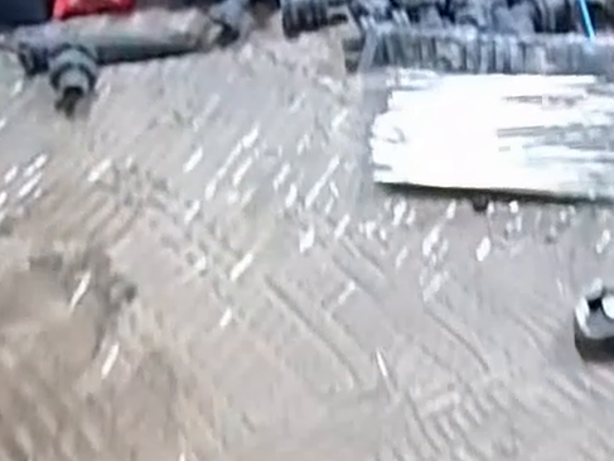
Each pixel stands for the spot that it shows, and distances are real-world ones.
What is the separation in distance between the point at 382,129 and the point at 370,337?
0.125 m

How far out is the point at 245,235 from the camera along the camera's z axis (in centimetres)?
46.2

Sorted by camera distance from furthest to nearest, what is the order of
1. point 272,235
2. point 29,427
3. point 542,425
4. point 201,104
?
point 201,104
point 272,235
point 29,427
point 542,425

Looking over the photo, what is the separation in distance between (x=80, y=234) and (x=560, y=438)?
24.7 cm

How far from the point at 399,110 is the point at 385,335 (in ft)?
0.443

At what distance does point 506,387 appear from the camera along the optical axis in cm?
38.5

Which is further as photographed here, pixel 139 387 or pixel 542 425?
pixel 139 387

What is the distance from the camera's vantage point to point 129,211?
19.01 inches

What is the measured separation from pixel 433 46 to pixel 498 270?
5.57 inches

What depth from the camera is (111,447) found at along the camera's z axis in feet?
1.321

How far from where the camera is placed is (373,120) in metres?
0.493

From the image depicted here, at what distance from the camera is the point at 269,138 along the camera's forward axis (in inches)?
19.79

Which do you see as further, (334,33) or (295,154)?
(334,33)

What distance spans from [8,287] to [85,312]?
41mm

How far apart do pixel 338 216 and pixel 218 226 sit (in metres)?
0.057

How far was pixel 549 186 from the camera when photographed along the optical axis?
446mm

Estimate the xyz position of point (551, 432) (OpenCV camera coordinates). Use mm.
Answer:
(97, 81, 369)

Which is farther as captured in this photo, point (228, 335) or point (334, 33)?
point (334, 33)

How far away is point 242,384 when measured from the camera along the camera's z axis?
40.9 centimetres

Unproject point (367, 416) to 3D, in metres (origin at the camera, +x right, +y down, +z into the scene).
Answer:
(0.026, 0.075, 0.389)

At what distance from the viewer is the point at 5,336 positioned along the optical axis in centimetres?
44.6

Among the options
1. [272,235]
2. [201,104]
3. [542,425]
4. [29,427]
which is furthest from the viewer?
[201,104]

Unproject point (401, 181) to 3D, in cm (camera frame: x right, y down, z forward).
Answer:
(4.7, -2.4, 46.6)
